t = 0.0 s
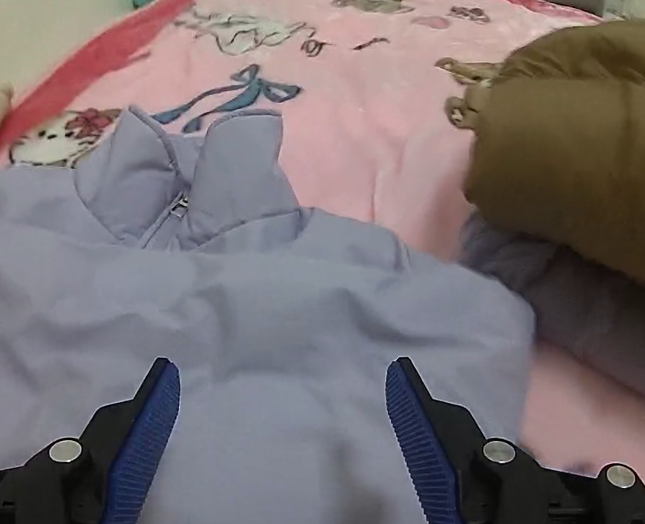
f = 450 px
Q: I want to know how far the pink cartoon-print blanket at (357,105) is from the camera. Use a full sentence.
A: Measured from the camera, the pink cartoon-print blanket at (357,105) is 0.488 m away.
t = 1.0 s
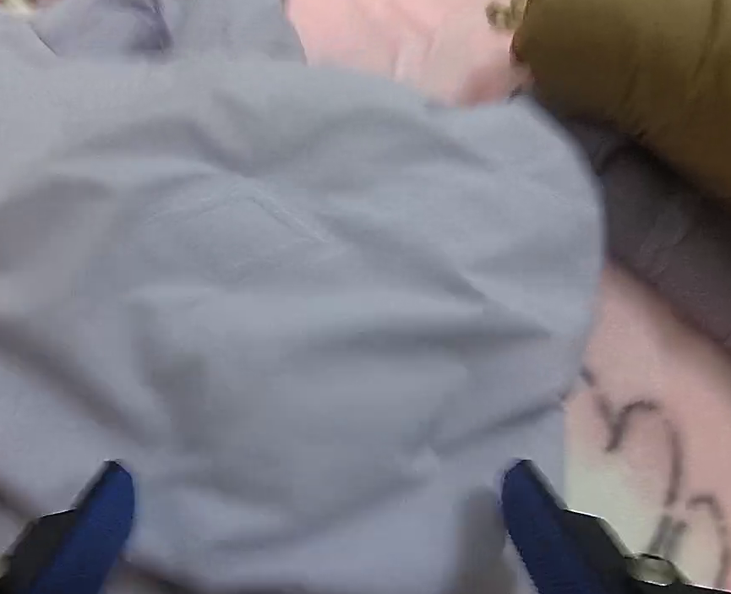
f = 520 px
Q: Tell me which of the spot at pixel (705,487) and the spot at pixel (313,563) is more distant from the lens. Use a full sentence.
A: Of the spot at pixel (705,487) and the spot at pixel (313,563), the one farther from the camera is the spot at pixel (705,487).
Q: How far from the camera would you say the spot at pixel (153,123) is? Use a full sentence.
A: In this image, the depth of the spot at pixel (153,123) is roughly 0.135 m.
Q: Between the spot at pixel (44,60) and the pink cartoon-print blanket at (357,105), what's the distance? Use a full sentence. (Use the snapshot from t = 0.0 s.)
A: From the spot at pixel (44,60) to the pink cartoon-print blanket at (357,105) it is 0.850 m.
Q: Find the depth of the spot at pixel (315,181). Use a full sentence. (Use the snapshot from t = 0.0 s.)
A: The spot at pixel (315,181) appears at a camera distance of 0.384 m.
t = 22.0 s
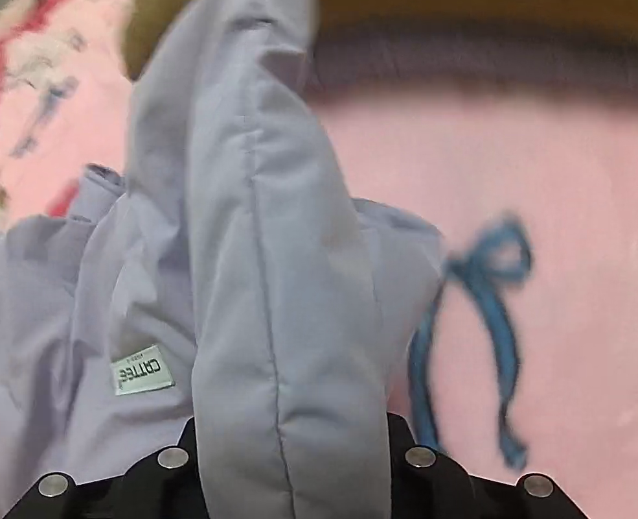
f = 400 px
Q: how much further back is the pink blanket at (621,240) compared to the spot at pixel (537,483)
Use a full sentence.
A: Measured from the camera, the pink blanket at (621,240) sits behind the spot at pixel (537,483) by 0.158 m.
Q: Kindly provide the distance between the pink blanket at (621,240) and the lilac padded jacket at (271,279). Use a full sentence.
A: The actual distance between the pink blanket at (621,240) and the lilac padded jacket at (271,279) is close to 0.268 m.
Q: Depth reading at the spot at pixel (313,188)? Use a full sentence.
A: From the lens, the spot at pixel (313,188) is about 0.081 m away.
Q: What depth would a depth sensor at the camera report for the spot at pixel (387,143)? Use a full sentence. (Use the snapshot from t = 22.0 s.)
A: The estimated depth of the spot at pixel (387,143) from the camera is 0.308 m.
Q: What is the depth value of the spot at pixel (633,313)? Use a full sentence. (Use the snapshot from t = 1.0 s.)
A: The spot at pixel (633,313) has a depth from the camera of 0.236 m.
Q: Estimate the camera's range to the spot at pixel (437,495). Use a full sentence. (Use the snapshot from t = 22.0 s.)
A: The depth of the spot at pixel (437,495) is 0.064 m.
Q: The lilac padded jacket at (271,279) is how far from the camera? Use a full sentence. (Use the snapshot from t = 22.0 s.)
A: The camera sees the lilac padded jacket at (271,279) at a depth of 0.074 m.
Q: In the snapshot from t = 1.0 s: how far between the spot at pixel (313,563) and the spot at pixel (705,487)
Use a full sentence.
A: The 3D distance between the spot at pixel (313,563) and the spot at pixel (705,487) comes to 0.180 m.
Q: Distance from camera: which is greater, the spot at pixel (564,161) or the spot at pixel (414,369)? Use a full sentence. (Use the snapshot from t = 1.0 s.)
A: Of the spot at pixel (564,161) and the spot at pixel (414,369), the more distant from the viewpoint is the spot at pixel (564,161).
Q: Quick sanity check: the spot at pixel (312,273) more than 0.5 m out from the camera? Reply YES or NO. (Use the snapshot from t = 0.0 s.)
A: NO
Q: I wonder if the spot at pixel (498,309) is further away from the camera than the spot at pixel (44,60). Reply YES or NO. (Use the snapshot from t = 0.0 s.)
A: NO
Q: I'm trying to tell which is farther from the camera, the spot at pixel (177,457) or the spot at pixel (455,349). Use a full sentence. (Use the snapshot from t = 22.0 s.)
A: Given the spot at pixel (177,457) and the spot at pixel (455,349), the farther one from the lens is the spot at pixel (455,349).
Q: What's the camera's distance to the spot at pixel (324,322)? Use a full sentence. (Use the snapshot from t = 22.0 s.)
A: From the lens, the spot at pixel (324,322) is about 0.072 m away.
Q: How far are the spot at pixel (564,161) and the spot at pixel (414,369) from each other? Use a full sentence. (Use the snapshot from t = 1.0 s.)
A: Between the spot at pixel (564,161) and the spot at pixel (414,369), the distance is 0.107 m.
